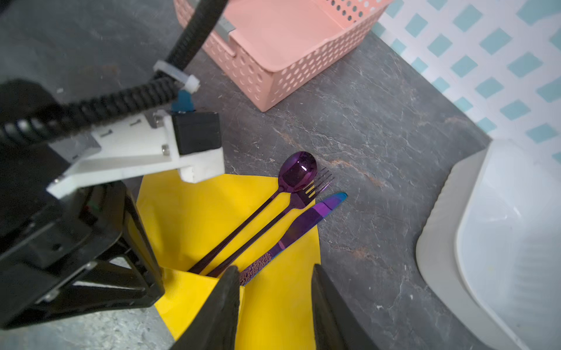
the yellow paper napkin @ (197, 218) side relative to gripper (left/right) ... Left.
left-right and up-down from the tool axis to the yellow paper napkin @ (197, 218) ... Left: 0.081 meters, down: 0.052 meters.
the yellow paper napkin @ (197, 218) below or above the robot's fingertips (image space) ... Above.
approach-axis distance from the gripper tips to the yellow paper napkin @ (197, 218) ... 0.104 meters.
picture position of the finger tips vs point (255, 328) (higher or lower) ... Higher.
